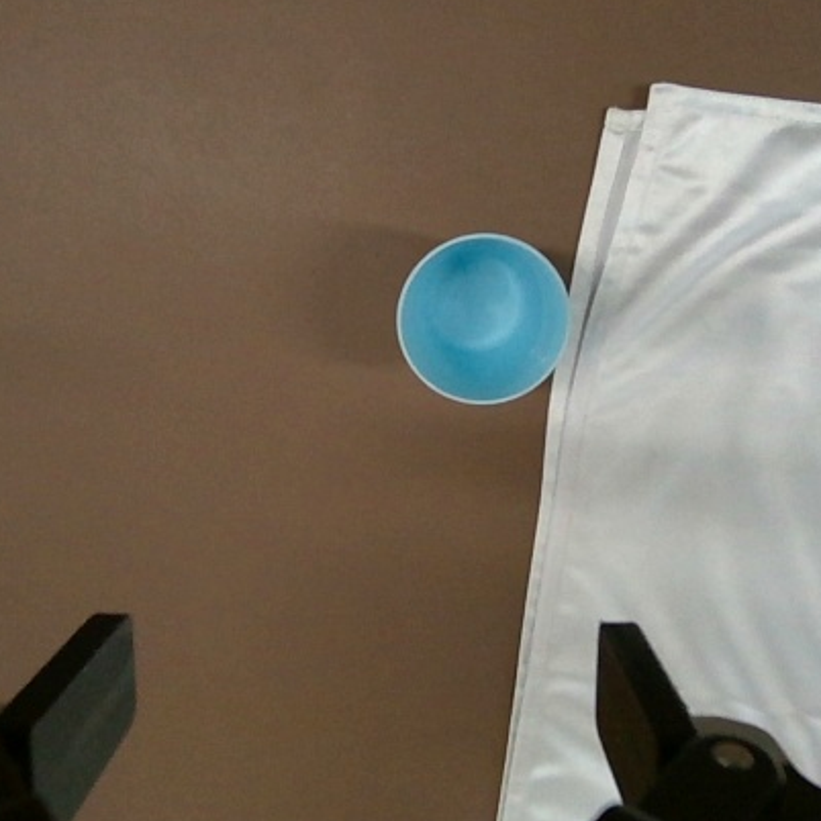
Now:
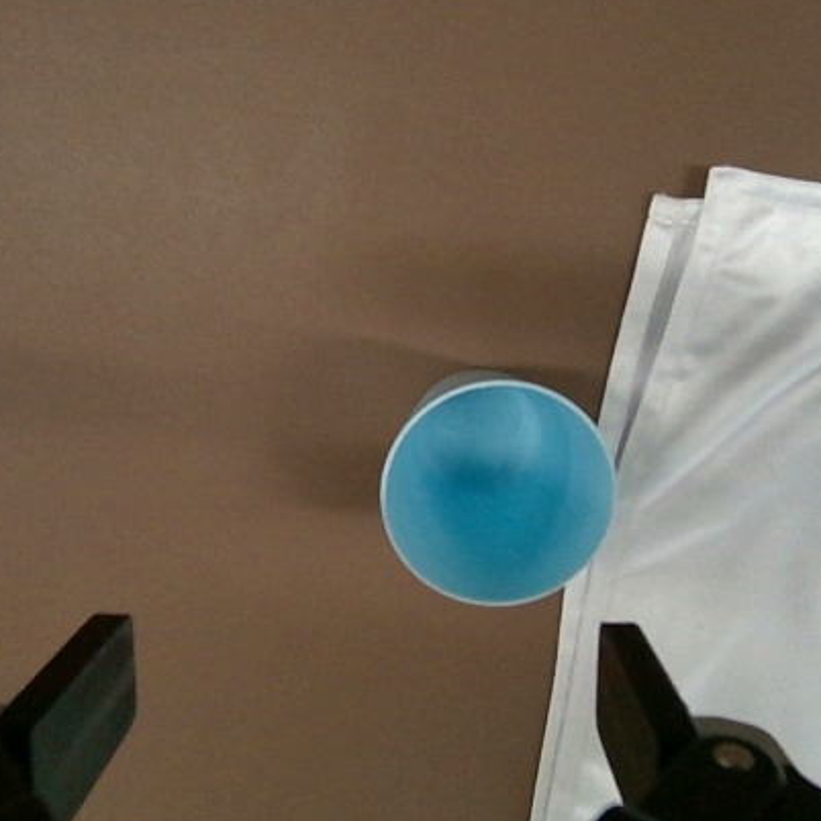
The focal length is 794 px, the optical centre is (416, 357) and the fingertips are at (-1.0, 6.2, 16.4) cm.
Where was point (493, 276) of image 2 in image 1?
[483, 176]
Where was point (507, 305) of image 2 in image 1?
[495, 198]
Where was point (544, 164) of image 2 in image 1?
[521, 87]
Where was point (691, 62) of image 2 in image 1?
[634, 3]
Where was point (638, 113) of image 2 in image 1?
[594, 44]
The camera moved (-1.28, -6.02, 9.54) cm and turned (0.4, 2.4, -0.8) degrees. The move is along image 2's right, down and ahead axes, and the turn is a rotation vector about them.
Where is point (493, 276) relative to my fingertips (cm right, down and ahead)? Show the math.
Match in image 1: (483, 176)
Lens distortion: small
Without the rotation = (483, 176) rotated by (-0.4, -2.4, 0.8) degrees = (452, 183)
Shift in y = 183 - 276 = -93 px
Pixels from centre = 183 - 357 = -174 px
Depth = (focal length × move down - pixels from centre × move ahead) / shift = (794 × (-6.02) - (-174) × 9.54) / (-93) = (-4779.88 - (-1659.96)) / (-93) = -3119.92 / (-93) = 33.5 cm
Right of the camera = (x - centre x) × depth / focal length = (493 - 416) × 33.5 / 794 = 3.2 cm
Down from the camera = (y - centre y) × depth / focal length = (276 - 357) × 33.5 / 794 = -3.4 cm
Offset = (right, down, depth) - fingertips = (3.2, -3.4, 33.5) - (-1.0, 6.2, 16.4) = (4.2, -9.6, 17.1) cm
Would the fingertips close on that exact spot? no
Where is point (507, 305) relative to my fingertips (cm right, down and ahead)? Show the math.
Match in image 1: (495, 198)
Lens distortion: small
Without the rotation = (495, 198) rotated by (-0.4, -2.4, 0.8) degrees = (464, 205)
Shift in y = 205 - 305 = -100 px
Pixels from centre = 205 - 357 = -152 px
Depth = (focal length × move down - pixels from centre × move ahead) / shift = (794 × (-6.02) - (-152) × 9.54) / (-100) = (-4779.88 - (-1450.08)) / (-100) = -3329.8 / (-100) = 33.3 cm
Right of the camera = (x - centre x) × depth / focal length = (507 - 416) × 33.3 / 794 = 3.8 cm
Down from the camera = (y - centre y) × depth / focal length = (305 - 357) × 33.3 / 794 = -2.2 cm
Offset = (right, down, depth) - fingertips = (3.8, -2.2, 33.3) - (-1.0, 6.2, 16.4) = (4.8, -8.4, 16.9) cm
Would the fingertips close on that exact spot? no
